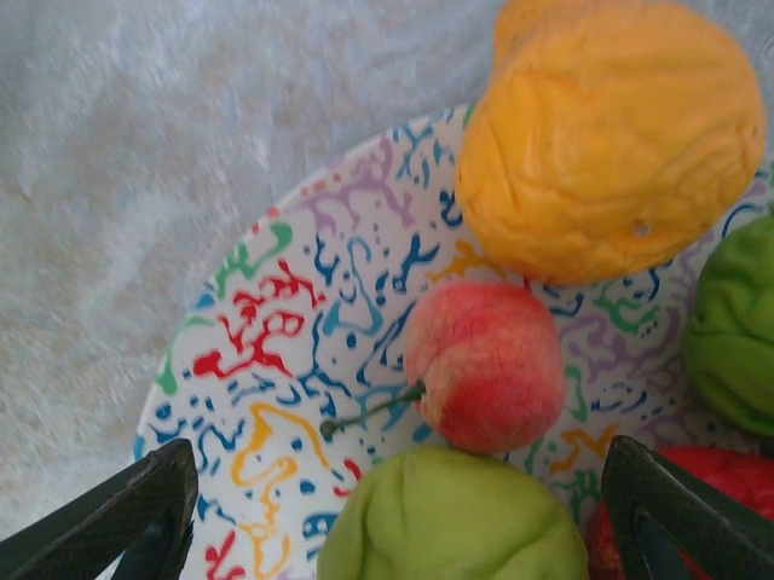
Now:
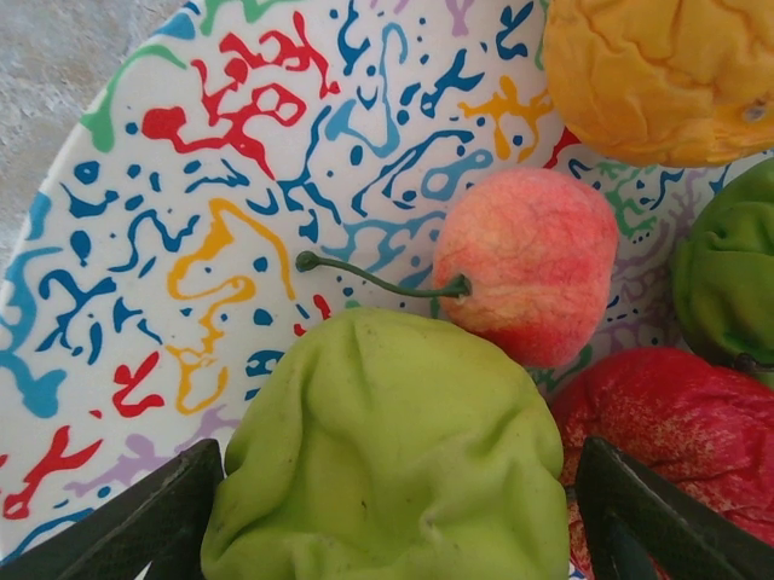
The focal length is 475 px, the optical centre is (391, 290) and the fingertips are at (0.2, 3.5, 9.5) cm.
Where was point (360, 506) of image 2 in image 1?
out of view
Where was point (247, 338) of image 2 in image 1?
[298, 507]
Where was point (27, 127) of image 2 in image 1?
[133, 386]
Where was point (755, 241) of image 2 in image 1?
[726, 322]
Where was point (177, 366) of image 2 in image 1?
[249, 540]
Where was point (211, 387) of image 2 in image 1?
[278, 553]
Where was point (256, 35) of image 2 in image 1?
[256, 285]
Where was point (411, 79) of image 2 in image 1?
[380, 270]
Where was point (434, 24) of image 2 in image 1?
[386, 225]
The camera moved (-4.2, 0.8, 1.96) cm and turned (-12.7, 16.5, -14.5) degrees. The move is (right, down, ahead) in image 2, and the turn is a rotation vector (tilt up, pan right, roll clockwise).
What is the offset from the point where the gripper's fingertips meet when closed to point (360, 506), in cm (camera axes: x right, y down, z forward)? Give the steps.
In image 1: out of view, so can't triangulate
Depth ≈ 6.9 cm
Right of the camera = (x - centre x) × depth / focal length = (360 - 391) × 6.9 / 475 = -0.5 cm
Down from the camera = (y - centre y) × depth / focal length = (506 - 290) × 6.9 / 475 = 3.1 cm
Offset = (right, down, depth) - fingertips = (-0.5, 3.1, 6.9) - (0.2, 3.5, 9.5) = (-0.7, -0.4, -2.6) cm
Between the fingers? maybe
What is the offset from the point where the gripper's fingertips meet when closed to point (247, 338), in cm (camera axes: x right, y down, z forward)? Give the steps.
In image 1: (298, 507)
Lens distortion: small
With the camera's turn undone = (298, 507) rotated by (12.7, -16.5, 14.5) degrees = (113, 359)
Disparity in x = 113 - 247 = -134 px
Pixels from centre = 113 - 391 = -278 px
Depth = (focal length × move right - pixels from centre × move ahead) / disparity = (475 × (-4.2) - (-278) × 1.96) / (-134) = (-1995 - (-544.88)) / (-134) = -1450.12 / (-134) = 10.8 cm
Right of the camera = (x - centre x) × depth / focal length = (247 - 391) × 10.8 / 475 = -3.3 cm
Down from the camera = (y - centre y) × depth / focal length = (338 - 290) × 10.8 / 475 = 1.1 cm
Offset = (right, down, depth) - fingertips = (-3.3, 1.1, 10.8) - (0.2, 3.5, 9.5) = (-3.5, -2.4, 1.3) cm
Between the fingers? no
